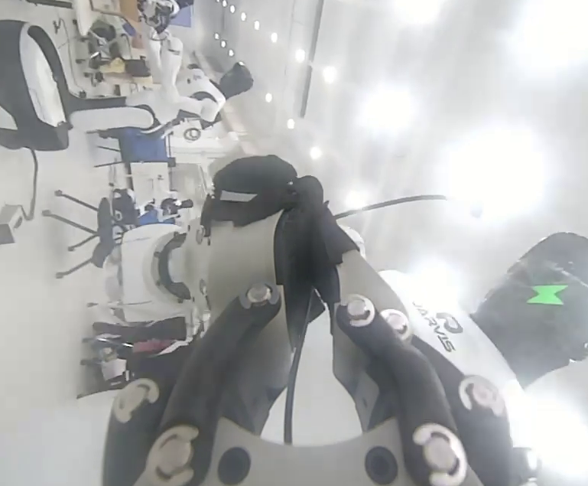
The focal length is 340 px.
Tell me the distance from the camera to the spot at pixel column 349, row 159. 17.7 feet
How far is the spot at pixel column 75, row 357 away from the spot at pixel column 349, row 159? 14.0 feet
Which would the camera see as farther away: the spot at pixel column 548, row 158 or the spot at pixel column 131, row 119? the spot at pixel column 548, row 158
